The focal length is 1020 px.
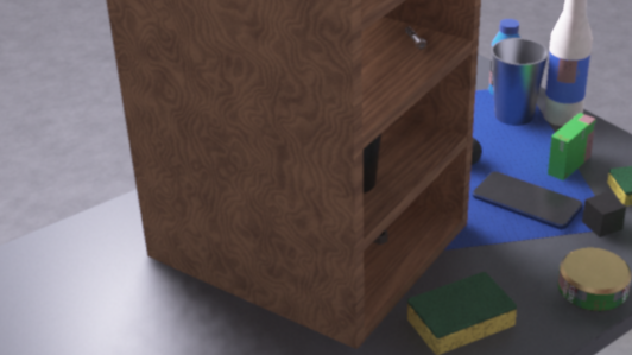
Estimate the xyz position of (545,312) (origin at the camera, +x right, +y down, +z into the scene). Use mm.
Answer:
(273, 161, 1203)

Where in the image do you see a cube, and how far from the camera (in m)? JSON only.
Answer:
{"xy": [604, 214], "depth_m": 1.292}

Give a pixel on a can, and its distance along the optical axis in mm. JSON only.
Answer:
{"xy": [594, 279], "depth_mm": 1195}

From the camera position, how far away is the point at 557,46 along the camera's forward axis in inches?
57.93

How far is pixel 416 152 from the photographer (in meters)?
1.226

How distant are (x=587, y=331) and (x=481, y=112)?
49.6 centimetres

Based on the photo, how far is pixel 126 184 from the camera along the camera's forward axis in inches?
113.15

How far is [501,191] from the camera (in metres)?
1.390

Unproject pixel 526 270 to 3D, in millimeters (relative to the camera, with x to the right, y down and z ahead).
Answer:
(264, 116, 1268)

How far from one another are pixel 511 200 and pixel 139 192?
1.624 ft

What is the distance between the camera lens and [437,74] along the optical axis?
1123 millimetres

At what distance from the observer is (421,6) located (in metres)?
1.195

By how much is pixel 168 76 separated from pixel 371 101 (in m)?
0.226

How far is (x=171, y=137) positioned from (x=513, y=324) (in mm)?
452

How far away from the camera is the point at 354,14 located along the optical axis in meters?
0.927

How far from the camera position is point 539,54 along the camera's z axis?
1.522 metres
